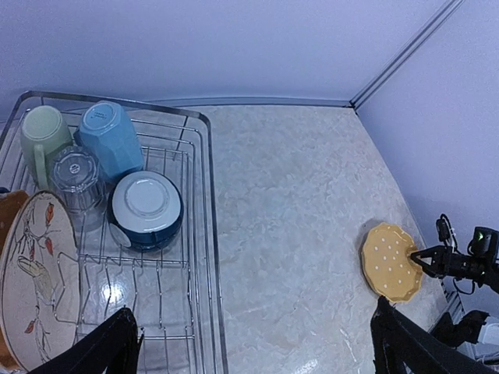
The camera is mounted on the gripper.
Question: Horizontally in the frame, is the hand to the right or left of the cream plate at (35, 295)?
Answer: right

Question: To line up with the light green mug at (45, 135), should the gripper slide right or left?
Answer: left

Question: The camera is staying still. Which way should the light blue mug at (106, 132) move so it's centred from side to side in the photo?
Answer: right

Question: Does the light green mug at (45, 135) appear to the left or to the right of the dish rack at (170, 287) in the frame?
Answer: left

